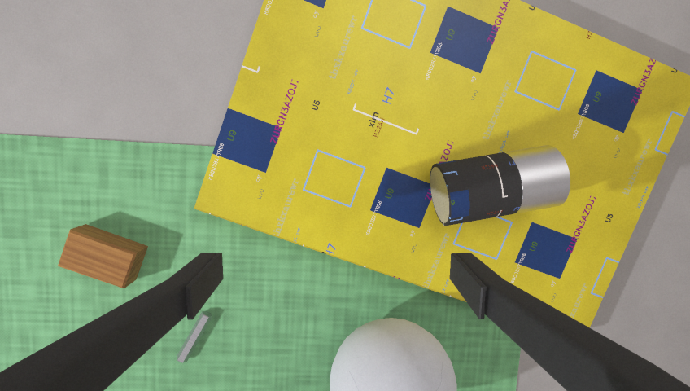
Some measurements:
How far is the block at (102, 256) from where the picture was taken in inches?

Measured from the camera, the block at (102, 256) is 8.3 inches away.

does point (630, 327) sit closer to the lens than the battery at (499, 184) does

no

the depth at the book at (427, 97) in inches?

The camera is separated from the book at (427, 97) by 8.4 inches.

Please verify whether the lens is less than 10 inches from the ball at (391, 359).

yes

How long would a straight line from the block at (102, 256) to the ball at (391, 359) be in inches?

The real-world distance between the block at (102, 256) and the ball at (391, 359) is approximately 6.3 inches.

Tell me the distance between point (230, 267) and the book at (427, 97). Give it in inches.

Between point (230, 267) and the book at (427, 97), the distance is 5.9 inches.

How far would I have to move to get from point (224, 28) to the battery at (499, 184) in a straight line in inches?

Measured in 3D, the distance from point (224, 28) to the battery at (499, 184) is 6.6 inches.

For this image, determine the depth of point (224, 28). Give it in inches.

From the lens, point (224, 28) is about 8.5 inches away.

